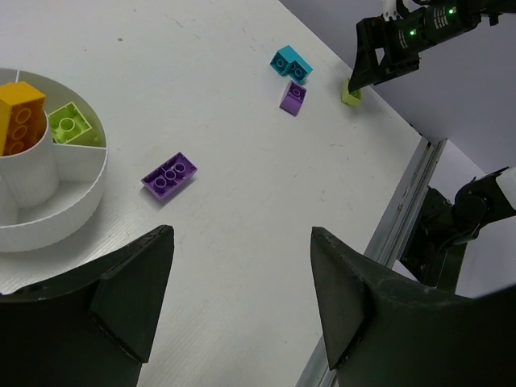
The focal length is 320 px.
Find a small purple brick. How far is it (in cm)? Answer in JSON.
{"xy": [176, 171], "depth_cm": 38.5}
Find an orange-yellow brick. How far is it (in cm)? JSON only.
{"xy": [22, 116], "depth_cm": 22.8}
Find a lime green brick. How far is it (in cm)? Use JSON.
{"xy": [72, 129], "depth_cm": 28.1}
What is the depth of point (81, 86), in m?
0.40
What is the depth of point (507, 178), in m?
0.43
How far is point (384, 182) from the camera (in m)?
0.57
